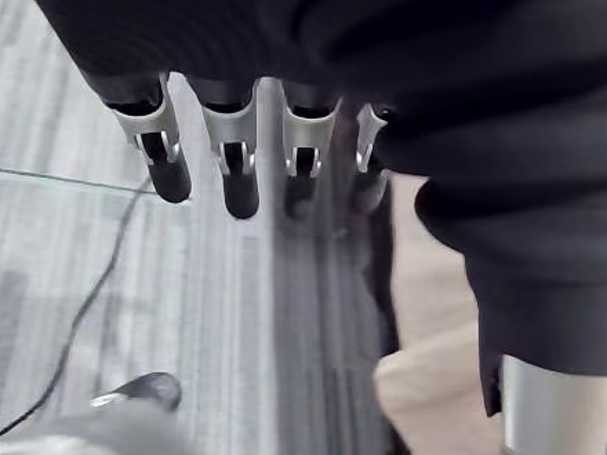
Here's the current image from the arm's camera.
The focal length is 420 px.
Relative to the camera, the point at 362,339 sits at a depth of 70 centimeters.
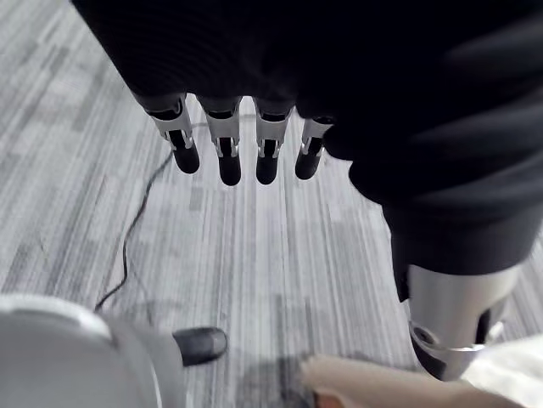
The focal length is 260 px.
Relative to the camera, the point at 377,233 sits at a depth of 74 centimeters.
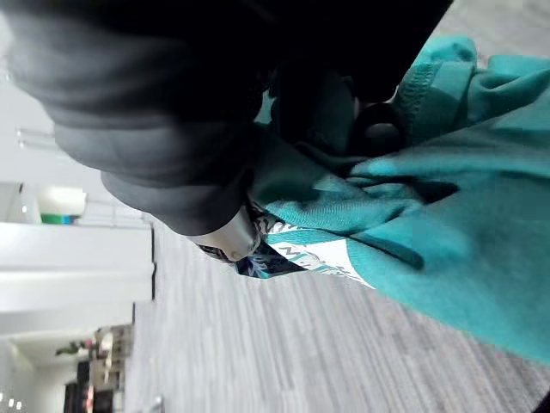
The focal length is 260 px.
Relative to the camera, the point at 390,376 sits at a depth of 71 centimeters.
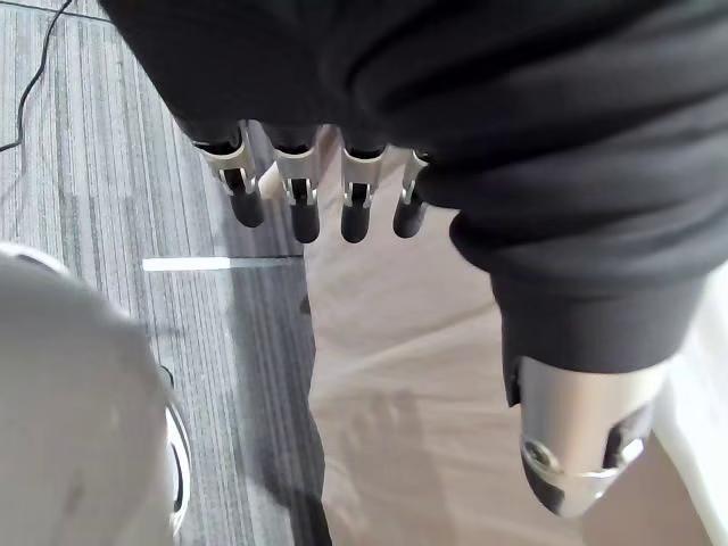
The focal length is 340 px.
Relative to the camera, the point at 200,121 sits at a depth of 9 centimeters.
